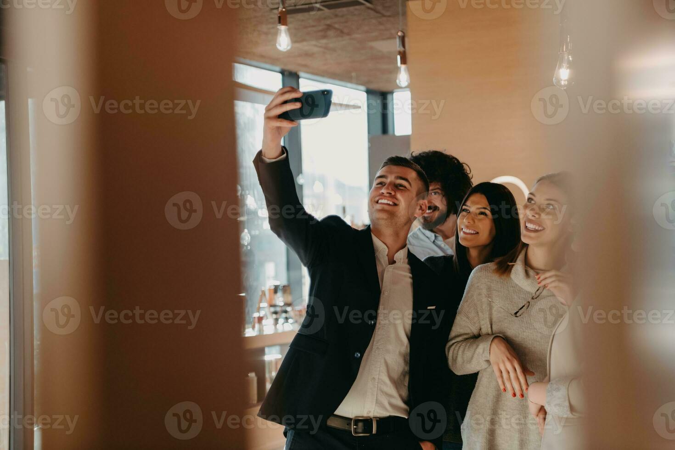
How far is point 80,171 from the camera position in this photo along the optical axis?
2.06 m

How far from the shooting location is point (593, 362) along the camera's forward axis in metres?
0.46

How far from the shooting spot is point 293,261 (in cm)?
631

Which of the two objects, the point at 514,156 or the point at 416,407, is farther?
the point at 514,156

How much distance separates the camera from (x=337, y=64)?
18.4ft

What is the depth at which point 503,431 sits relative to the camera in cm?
147

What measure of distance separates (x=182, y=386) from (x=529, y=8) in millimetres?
2298

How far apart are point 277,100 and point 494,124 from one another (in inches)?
81.5

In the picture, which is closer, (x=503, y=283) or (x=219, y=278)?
(x=503, y=283)

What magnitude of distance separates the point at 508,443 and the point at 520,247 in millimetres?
520

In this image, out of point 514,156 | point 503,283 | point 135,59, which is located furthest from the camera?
point 514,156

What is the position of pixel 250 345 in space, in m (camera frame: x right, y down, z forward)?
(-0.61, 0.85, 3.92)

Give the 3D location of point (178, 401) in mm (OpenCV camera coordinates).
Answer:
(-625, 694, 2201)

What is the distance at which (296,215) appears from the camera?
1580 millimetres

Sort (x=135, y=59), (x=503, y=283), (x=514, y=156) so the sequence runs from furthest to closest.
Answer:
(x=514, y=156)
(x=135, y=59)
(x=503, y=283)

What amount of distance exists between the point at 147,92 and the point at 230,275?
2.60 ft

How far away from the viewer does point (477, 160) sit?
10.8ft

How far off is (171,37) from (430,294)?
133 cm

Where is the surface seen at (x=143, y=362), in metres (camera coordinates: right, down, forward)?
(-0.73, 0.52, 2.12)

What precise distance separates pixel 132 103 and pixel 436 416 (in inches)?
58.6

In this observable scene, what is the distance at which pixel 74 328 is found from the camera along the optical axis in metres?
2.08

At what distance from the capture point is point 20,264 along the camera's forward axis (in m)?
2.41
